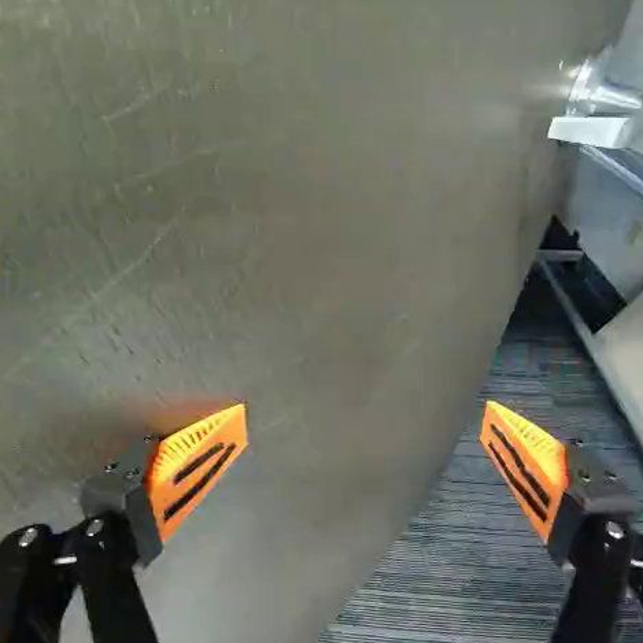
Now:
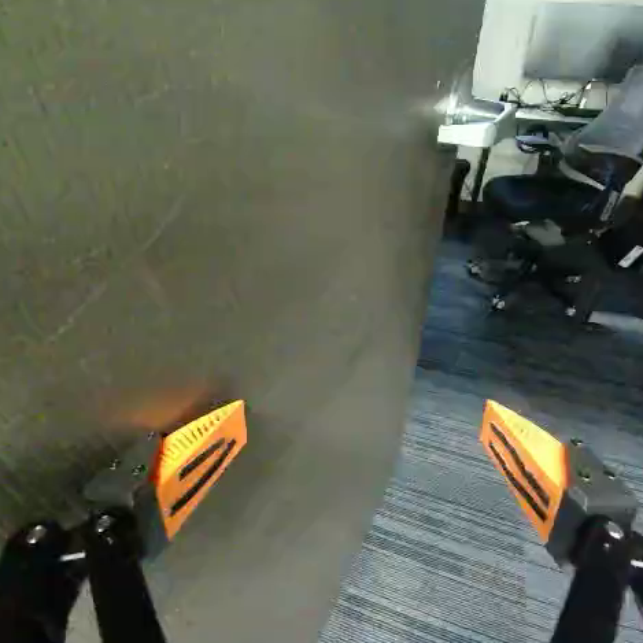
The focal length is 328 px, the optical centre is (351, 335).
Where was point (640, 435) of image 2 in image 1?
[525, 342]
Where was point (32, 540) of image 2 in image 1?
on the gripper
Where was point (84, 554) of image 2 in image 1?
on the gripper
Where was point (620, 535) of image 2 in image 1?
on the gripper
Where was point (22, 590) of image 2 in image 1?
on the gripper
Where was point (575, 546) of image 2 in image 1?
on the gripper
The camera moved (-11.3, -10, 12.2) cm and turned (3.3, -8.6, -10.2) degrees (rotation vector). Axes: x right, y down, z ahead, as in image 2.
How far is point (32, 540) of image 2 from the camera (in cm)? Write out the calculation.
Match in image 1: it moves with the camera, so can't triangulate
Depth ≈ 9.8 cm
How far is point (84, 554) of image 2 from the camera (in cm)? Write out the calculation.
Match in image 1: it moves with the camera, so can't triangulate
Depth ≈ 9.9 cm
